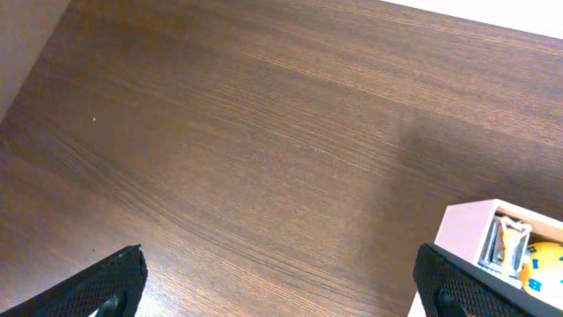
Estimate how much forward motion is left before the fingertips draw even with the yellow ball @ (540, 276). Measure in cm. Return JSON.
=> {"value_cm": 12.2}
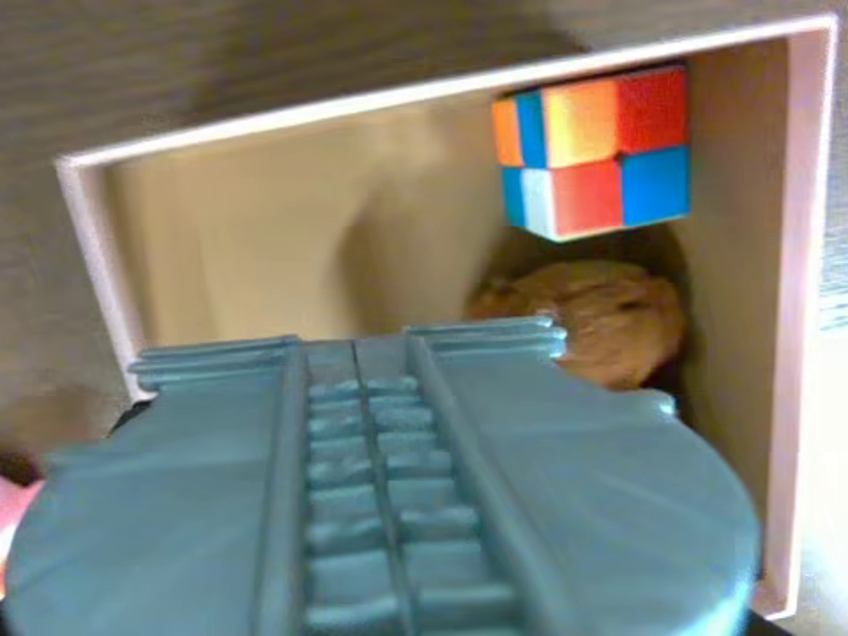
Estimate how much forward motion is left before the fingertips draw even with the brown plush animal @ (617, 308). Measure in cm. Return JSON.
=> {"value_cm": 10.9}
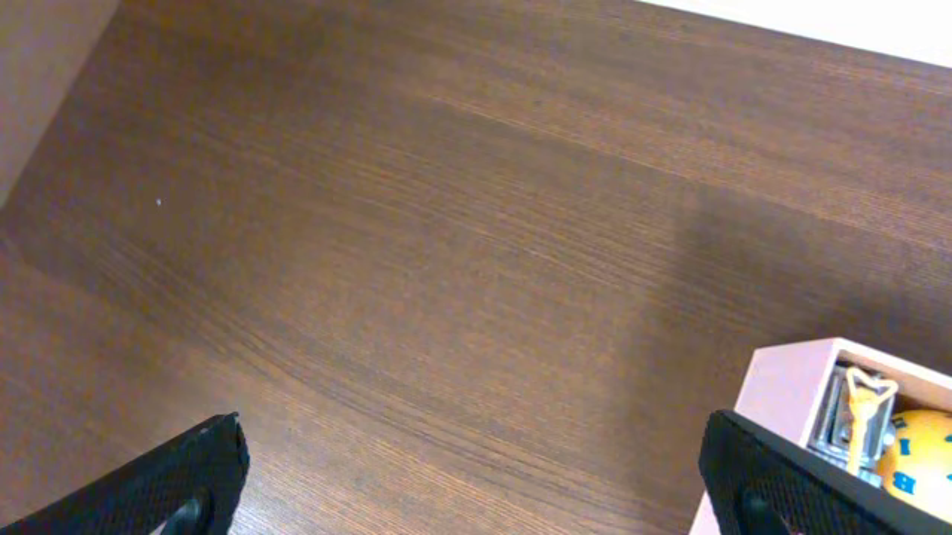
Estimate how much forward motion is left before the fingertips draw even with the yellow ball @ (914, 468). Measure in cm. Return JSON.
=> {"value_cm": 12.1}
